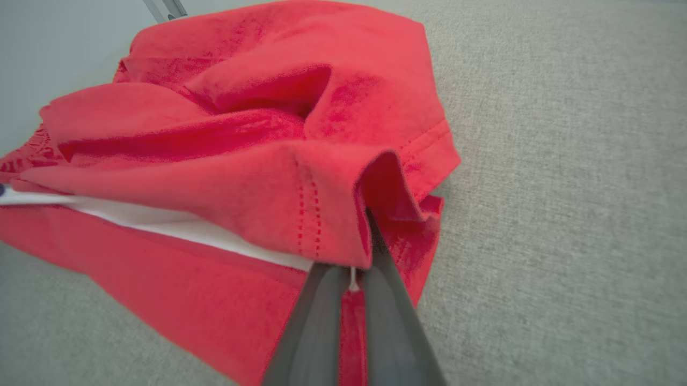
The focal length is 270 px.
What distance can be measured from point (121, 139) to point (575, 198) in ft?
0.787

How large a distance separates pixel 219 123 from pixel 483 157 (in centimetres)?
13.8

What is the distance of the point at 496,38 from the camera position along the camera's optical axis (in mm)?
191

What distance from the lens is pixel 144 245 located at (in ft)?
0.446

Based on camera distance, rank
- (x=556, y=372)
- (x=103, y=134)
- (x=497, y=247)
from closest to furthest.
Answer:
(x=556, y=372) < (x=497, y=247) < (x=103, y=134)

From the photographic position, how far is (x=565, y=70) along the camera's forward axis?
0.516 feet

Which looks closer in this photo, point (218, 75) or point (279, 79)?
point (279, 79)

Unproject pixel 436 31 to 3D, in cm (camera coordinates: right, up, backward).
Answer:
(7.5, 12.9, -21.2)

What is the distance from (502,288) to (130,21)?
1.034 meters

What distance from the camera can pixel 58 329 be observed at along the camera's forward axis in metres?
0.138

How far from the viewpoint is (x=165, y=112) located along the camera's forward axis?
0.167 meters

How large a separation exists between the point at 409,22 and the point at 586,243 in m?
0.135

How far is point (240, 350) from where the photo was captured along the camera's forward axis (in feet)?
0.331

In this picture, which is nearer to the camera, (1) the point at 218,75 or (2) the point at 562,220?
(2) the point at 562,220

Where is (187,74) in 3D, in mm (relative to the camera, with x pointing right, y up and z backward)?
(-114, 85, -191)

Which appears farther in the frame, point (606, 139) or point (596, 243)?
point (606, 139)

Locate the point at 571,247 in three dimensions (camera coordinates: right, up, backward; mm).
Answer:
(89, -22, -102)

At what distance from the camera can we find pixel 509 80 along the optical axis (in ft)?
0.525

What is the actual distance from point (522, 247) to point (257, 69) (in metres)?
0.139

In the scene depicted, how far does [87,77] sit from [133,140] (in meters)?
0.305

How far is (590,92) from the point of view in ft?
0.470

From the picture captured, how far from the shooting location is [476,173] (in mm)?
128

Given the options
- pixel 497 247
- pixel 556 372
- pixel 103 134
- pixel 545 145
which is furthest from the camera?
pixel 103 134
